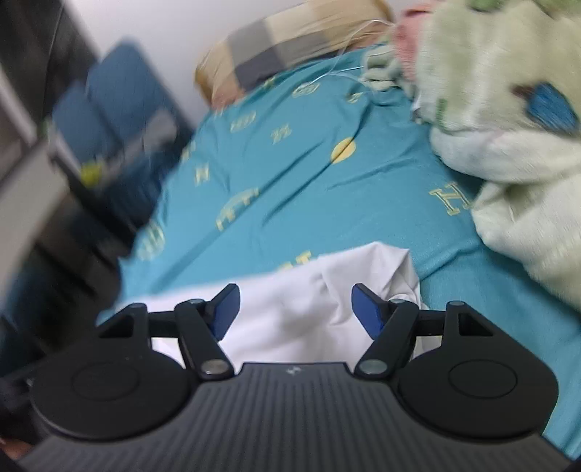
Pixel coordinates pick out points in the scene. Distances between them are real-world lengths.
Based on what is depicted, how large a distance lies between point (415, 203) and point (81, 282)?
163.9 centimetres

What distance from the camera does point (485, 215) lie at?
205mm

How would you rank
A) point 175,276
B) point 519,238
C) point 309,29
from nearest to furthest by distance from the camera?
point 519,238 → point 175,276 → point 309,29

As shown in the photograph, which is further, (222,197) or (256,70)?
(256,70)

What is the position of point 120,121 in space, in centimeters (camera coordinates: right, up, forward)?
(-88.0, 52.5, 107.5)

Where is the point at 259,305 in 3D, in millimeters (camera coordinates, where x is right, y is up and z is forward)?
(-30, -67, 219)

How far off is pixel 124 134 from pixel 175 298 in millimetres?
1212

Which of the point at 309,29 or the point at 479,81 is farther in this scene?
the point at 309,29

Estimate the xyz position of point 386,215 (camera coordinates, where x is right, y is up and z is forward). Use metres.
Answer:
(0.101, 0.012, 0.290)

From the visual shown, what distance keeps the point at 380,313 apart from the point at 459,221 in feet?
0.72

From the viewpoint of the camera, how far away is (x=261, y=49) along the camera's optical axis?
2.514 feet

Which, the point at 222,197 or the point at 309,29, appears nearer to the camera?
the point at 222,197

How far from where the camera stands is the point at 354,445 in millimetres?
34

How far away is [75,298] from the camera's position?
131.8cm

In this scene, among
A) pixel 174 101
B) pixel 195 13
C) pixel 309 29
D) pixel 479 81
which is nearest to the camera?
pixel 479 81

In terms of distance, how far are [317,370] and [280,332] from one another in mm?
156

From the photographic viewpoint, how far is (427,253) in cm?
23.8

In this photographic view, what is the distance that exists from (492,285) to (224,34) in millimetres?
1219

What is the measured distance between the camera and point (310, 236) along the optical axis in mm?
309

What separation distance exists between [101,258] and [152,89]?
37.47 inches

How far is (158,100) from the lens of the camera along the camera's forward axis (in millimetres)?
1064

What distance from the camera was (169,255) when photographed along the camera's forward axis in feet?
1.31

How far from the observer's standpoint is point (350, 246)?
277 mm
